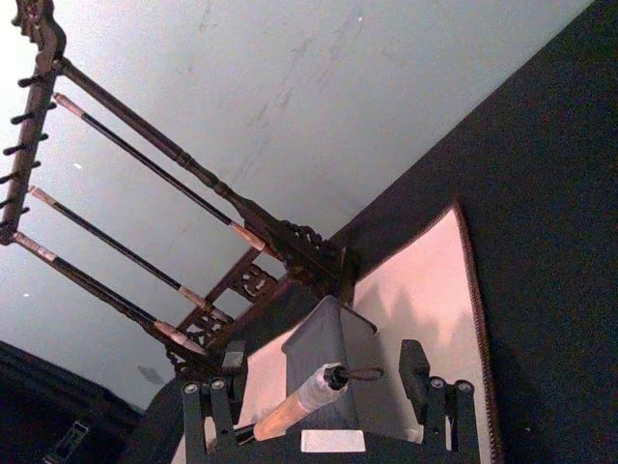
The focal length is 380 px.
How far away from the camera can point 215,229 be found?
59.6 cm

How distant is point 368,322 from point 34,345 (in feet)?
3.33

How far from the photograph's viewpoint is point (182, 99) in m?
0.48

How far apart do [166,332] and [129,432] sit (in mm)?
739

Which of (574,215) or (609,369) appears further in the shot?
(574,215)

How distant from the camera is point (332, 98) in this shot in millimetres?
437

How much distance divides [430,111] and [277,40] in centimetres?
18.6

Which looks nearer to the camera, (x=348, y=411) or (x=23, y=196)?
(x=348, y=411)

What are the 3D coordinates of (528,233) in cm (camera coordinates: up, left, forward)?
(-0.1, -13.6, 23.1)

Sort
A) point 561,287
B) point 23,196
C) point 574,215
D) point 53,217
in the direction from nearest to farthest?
point 561,287
point 574,215
point 23,196
point 53,217

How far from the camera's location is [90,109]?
0.51m

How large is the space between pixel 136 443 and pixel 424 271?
2.613ft

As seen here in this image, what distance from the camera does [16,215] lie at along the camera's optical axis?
0.43m

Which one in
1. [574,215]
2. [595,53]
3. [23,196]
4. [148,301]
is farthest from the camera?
[148,301]

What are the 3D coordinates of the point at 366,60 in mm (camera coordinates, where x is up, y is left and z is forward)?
(184, -64, 406)

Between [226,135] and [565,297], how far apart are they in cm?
41.8

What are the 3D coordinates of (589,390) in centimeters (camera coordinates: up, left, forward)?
(-6.3, -11.4, 15.2)

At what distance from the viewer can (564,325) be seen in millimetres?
176

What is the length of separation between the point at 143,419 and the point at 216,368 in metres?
0.56

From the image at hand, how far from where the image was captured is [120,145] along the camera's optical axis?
0.33 meters

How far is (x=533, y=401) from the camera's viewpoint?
0.17 m

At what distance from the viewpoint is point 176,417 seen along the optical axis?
0.64 m

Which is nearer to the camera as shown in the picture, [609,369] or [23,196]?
[609,369]
